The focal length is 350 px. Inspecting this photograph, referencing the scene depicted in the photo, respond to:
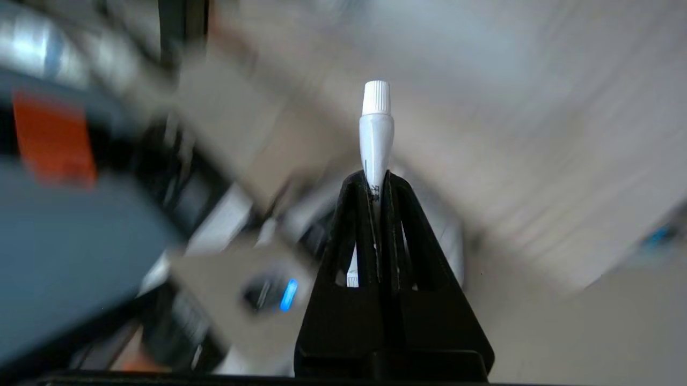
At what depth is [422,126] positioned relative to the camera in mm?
309

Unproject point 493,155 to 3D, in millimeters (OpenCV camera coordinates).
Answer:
(124, -33, 287)

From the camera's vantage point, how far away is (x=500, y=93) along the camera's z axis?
285 mm

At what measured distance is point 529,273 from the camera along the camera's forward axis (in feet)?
0.932

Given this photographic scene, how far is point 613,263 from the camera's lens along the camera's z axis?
0.257 m

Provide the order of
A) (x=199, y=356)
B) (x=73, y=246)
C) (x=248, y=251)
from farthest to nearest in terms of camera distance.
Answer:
(x=73, y=246)
(x=248, y=251)
(x=199, y=356)

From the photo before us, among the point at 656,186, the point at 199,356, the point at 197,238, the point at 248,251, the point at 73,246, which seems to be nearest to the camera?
the point at 656,186

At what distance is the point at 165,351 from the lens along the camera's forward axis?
0.291m

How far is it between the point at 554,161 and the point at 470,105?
0.080m

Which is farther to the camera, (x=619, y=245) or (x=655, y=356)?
(x=655, y=356)

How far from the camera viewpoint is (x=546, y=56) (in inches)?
10.77

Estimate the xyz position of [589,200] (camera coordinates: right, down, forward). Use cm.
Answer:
(18.7, 0.4, 26.2)

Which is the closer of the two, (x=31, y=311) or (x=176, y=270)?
(x=176, y=270)

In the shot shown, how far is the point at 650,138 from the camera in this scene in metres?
0.249

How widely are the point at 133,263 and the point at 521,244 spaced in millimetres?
1192

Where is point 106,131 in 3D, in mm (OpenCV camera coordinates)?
(-353, -93, 506)

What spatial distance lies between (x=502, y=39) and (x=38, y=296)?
120.9 centimetres

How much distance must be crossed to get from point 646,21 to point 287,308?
1.380 ft

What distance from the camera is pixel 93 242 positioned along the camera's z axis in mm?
958

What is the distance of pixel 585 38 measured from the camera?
264 millimetres

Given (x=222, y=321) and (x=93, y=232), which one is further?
(x=93, y=232)

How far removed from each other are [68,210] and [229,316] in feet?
2.580

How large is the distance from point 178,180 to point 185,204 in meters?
0.046
